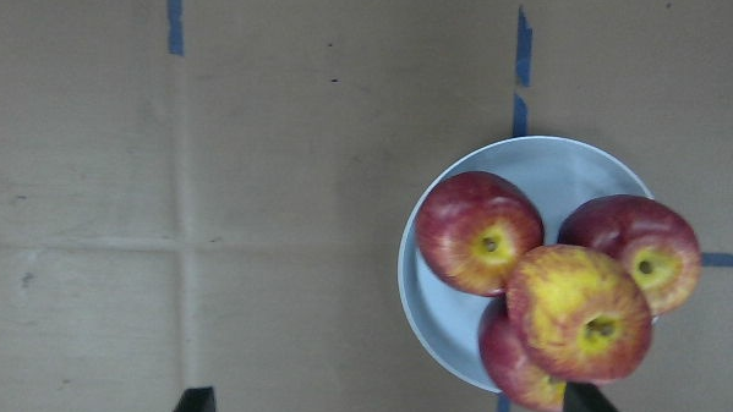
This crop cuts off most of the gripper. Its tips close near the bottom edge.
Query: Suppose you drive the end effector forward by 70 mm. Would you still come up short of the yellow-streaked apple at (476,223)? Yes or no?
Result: yes
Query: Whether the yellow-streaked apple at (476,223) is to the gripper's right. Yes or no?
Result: yes
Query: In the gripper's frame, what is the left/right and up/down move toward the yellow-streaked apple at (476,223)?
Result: 64 mm to the right and 22 mm up
